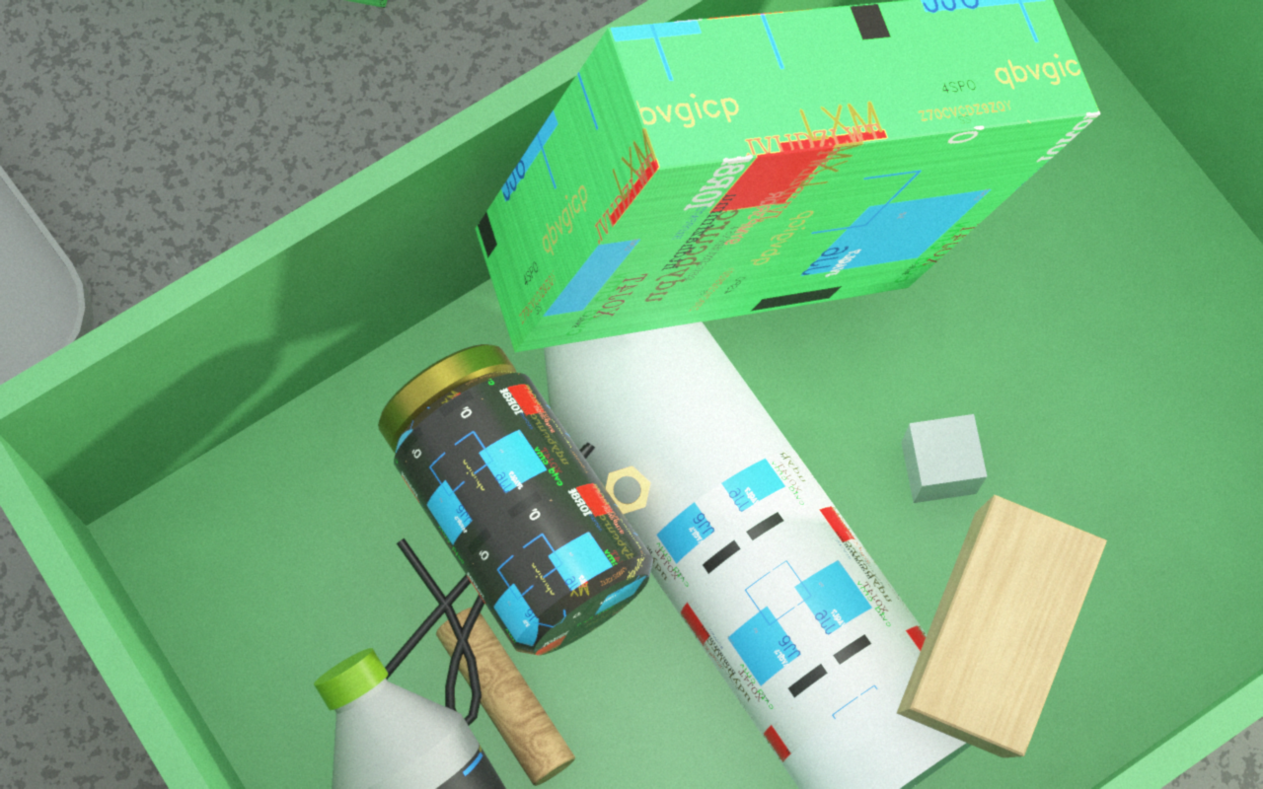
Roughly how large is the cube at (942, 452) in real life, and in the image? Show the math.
Actual span ≈ 3.9 cm
Endpoints: (938, 419), (949, 497)
Apparent span = √((949 - 938)² + (497 - 419)²) = 79 px
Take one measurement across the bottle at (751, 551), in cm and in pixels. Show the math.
Actual span ≈ 8.6 cm
Endpoints: (674, 605), (828, 499)
Apparent span = √((828 - 674)² + (605 - 499)²) = 187 px
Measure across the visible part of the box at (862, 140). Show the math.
Actual span ≈ 26.2 cm
Endpoints: (494, 201), (1094, 102)
Apparent span = √((1094 - 494)² + (201 - 102)²) = 608 px
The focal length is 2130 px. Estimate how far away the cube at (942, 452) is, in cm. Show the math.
Depth = focal length × actual span / apparent span = 2130 × 3.9 / 79 = 105.2 cm
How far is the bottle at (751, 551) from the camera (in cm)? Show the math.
Depth = focal length × actual span / apparent span = 2130 × 8.6 / 187 = 98.0 cm
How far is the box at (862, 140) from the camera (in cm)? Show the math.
Depth = focal length × actual span / apparent span = 2130 × 26.2 / 608 = 91.8 cm
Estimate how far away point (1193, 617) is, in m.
1.030
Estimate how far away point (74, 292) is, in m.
1.079
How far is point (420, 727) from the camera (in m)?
0.918
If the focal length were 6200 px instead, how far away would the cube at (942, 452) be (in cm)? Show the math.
Depth = focal length × actual span / apparent span = 6200 × 3.9 / 79 = 306.1 cm
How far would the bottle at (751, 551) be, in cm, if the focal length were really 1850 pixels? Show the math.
Depth = focal length × actual span / apparent span = 1850 × 8.6 / 187 = 85.1 cm
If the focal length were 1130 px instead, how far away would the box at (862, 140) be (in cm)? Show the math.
Depth = focal length × actual span / apparent span = 1130 × 26.2 / 608 = 48.7 cm
